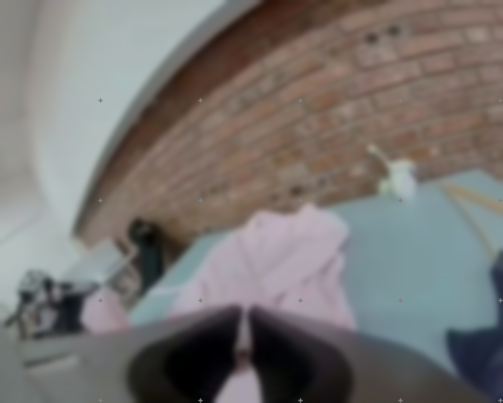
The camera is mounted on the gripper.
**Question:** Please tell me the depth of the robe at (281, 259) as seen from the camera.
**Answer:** 44 centimeters.

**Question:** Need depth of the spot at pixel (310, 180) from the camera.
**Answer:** 60 centimeters.

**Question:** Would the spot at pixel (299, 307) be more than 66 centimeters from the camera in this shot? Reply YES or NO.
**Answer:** NO.

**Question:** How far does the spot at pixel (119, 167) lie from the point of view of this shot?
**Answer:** 100 centimeters.

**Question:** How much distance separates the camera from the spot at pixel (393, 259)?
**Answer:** 29 centimeters.

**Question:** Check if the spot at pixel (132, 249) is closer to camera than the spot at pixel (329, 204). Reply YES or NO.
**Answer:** NO.

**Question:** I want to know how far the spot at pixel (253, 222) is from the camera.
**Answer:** 68 centimeters.

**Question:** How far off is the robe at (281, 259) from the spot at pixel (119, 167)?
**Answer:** 114 centimeters.

